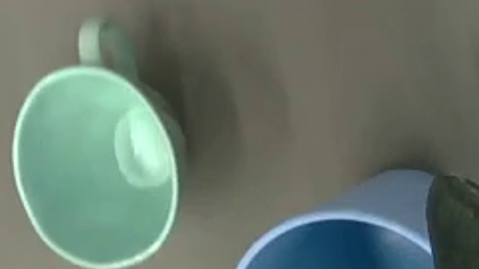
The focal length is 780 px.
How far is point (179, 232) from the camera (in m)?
0.41
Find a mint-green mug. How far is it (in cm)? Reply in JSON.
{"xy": [97, 145], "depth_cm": 40.8}
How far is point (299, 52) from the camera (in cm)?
37.8
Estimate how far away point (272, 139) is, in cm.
38.9
